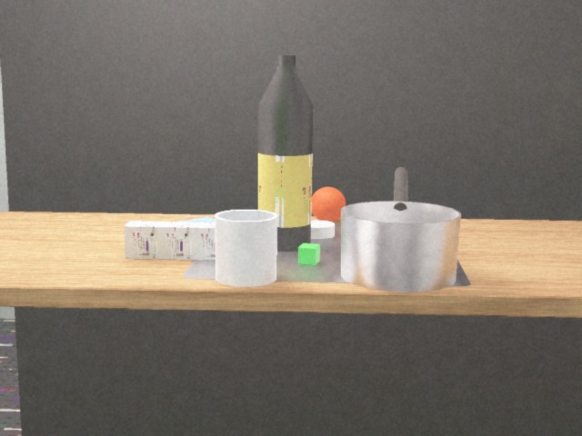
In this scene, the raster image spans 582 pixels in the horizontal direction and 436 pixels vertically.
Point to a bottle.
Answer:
(286, 155)

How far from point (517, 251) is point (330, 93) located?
654mm

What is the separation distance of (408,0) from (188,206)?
67.2 cm

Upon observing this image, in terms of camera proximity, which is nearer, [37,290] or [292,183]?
[37,290]

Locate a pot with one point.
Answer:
(399, 244)

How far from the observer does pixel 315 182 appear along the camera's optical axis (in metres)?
1.893

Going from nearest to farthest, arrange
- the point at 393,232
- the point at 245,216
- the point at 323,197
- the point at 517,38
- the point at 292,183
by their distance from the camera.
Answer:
the point at 393,232 < the point at 245,216 < the point at 292,183 < the point at 323,197 < the point at 517,38

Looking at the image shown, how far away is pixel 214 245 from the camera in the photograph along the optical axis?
127.5 centimetres

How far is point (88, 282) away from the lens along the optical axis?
1.153m

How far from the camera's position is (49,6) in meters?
1.832

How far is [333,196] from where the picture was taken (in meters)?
1.543

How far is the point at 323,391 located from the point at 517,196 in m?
0.646

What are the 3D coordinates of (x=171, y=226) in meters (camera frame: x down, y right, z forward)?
(0.013, -0.183, 1.272)

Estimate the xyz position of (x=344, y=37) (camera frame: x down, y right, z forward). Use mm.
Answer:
(-397, 117, 1828)

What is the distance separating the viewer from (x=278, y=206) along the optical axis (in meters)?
1.329

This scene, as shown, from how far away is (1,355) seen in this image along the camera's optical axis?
11.267 ft

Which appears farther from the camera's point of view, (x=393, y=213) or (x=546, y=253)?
(x=546, y=253)

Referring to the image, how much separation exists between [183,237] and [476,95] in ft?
2.837

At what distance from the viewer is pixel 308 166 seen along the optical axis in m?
1.337
